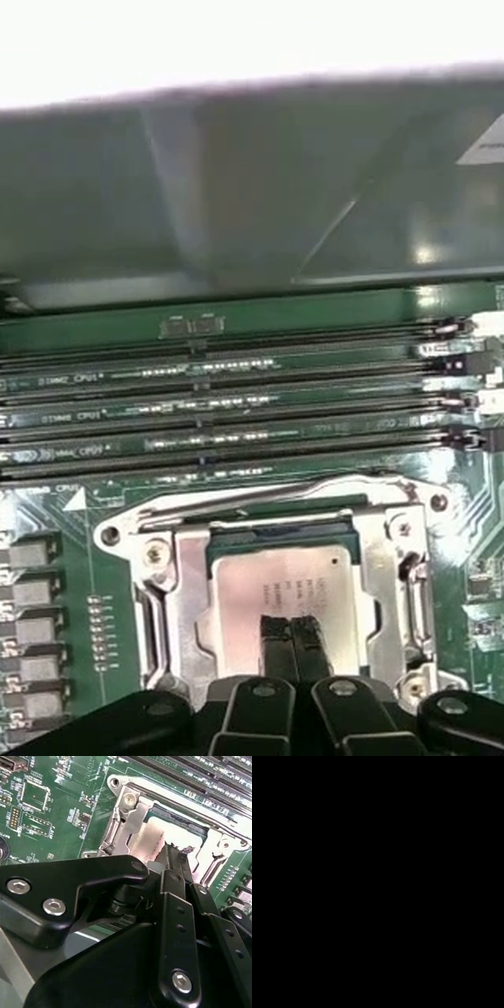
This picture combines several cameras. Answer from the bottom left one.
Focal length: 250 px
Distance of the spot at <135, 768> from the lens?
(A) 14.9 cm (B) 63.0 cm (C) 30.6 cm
A
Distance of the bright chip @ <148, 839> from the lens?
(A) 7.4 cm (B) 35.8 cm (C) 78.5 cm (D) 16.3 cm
D
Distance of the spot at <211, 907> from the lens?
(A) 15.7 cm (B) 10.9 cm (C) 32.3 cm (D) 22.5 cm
B
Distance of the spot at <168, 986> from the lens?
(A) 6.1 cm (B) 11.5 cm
A
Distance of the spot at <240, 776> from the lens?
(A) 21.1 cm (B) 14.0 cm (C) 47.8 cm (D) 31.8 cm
B
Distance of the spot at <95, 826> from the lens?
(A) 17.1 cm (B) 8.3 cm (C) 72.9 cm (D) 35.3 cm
A
